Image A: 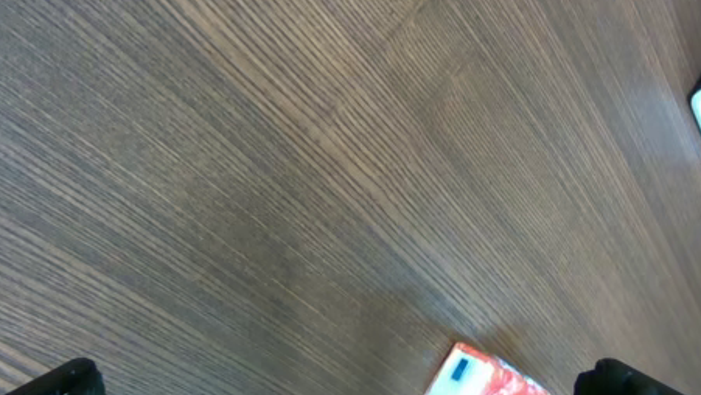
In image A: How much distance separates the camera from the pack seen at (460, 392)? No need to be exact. 0.27 m
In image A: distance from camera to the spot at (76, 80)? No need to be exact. 0.17 m
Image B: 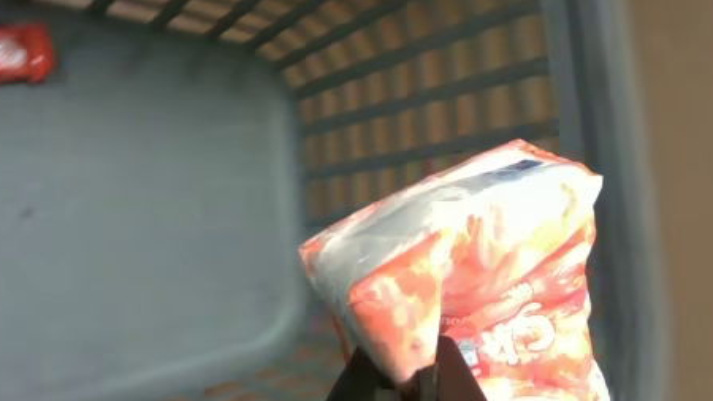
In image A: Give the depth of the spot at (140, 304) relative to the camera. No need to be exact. 0.19 m
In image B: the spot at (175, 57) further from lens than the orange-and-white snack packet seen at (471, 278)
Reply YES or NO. YES
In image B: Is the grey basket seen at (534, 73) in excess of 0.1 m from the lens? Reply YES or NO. YES
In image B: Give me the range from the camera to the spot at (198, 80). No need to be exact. 0.37 m
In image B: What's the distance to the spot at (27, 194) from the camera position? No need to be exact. 0.30 m
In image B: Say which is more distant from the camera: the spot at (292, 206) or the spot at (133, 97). the spot at (292, 206)
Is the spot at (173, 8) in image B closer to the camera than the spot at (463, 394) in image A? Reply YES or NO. NO
